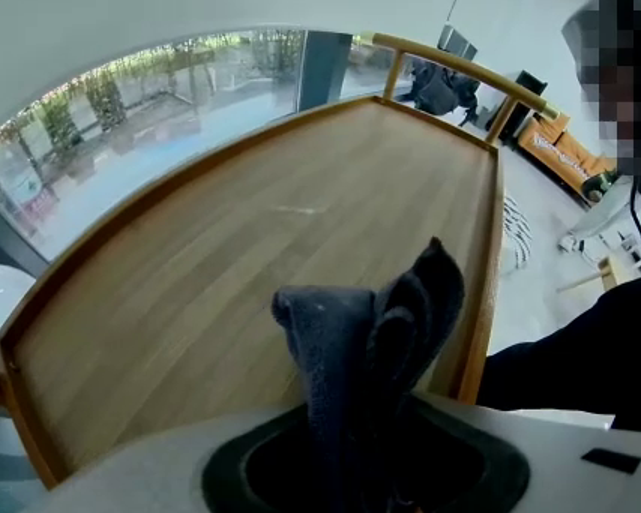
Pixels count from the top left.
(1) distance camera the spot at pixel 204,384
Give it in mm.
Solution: 113 millimetres or so.
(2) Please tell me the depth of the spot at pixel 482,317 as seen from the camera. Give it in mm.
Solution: Maybe 132 millimetres.
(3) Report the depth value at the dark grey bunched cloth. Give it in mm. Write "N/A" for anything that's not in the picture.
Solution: 81 millimetres, roughly.
